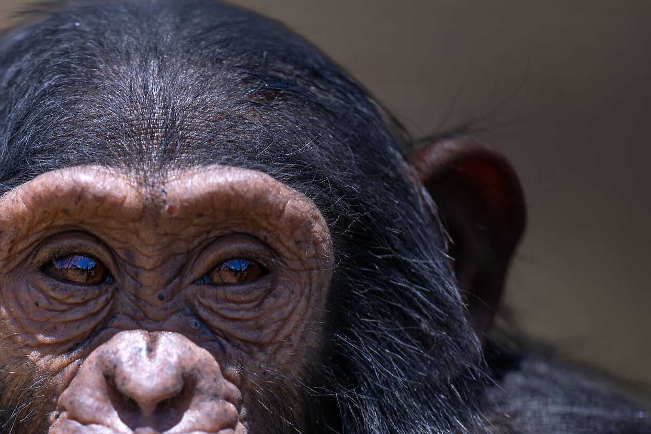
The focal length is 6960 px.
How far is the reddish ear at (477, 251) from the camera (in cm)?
208.0
